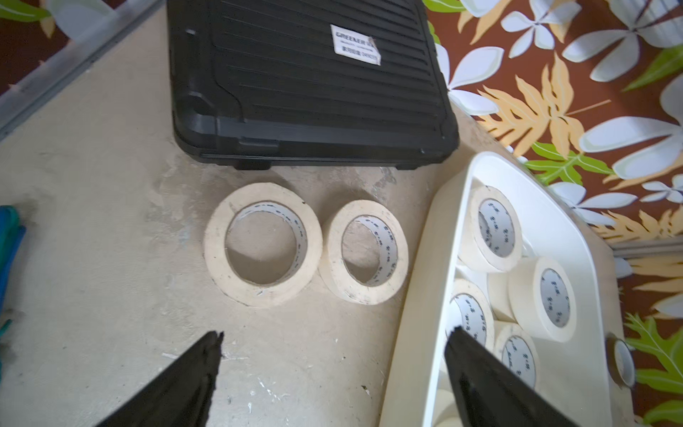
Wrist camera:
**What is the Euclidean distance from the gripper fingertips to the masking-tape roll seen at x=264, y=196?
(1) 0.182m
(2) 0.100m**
(1)

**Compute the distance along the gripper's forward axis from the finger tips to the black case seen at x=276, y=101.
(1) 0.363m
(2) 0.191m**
(2)

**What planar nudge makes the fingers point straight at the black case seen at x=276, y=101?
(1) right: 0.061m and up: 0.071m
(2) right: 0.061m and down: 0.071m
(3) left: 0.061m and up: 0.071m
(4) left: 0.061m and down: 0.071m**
(3)

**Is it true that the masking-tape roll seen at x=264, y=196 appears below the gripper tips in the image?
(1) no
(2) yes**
(1)

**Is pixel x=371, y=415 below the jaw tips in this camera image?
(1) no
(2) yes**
(2)

